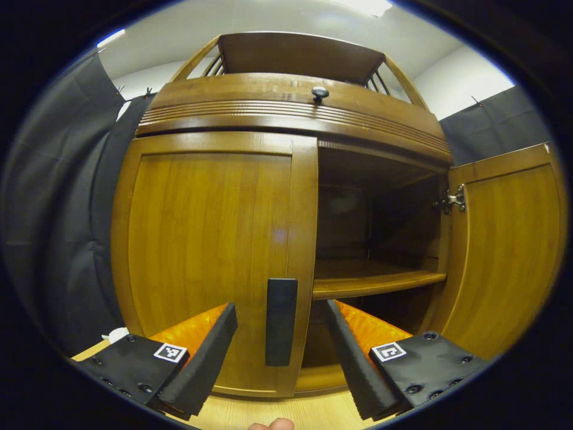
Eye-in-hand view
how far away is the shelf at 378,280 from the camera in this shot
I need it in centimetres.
~26.5 cm
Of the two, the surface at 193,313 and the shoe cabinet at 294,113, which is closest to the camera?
The surface at 193,313
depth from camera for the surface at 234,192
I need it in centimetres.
~21.7 cm
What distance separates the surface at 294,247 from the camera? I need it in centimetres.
~22.0 cm
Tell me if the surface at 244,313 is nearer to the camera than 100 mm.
No
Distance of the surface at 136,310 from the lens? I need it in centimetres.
~17.9 cm
